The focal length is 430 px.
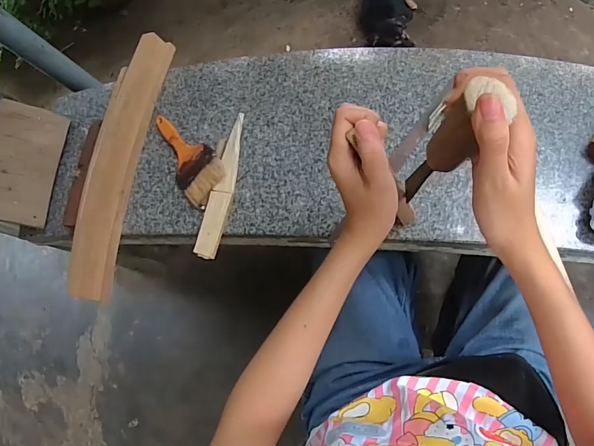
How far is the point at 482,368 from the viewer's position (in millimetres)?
403

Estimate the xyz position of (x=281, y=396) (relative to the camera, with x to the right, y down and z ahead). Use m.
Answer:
(-0.018, 0.163, 0.382)

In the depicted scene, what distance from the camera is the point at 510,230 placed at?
25.6cm

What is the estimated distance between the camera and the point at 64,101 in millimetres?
777

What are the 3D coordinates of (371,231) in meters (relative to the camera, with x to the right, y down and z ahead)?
(0.066, 0.007, 0.378)

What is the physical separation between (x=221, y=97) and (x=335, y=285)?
1.292ft

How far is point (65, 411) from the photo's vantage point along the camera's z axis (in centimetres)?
125.3

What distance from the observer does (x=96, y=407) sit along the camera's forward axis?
1227mm

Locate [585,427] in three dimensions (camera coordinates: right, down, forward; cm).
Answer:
(24.8, 17.1, 27.5)

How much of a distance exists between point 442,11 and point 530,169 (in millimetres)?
1820

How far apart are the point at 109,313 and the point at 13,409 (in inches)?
27.38

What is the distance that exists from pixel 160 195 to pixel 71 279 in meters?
0.189

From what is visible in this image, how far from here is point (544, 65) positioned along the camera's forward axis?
0.527 m

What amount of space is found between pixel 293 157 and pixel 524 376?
1.324 feet

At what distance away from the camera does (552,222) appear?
46.9cm

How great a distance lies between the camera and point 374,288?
2.057 ft

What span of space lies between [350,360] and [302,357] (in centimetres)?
18.7

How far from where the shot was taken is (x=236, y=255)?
4.666 ft
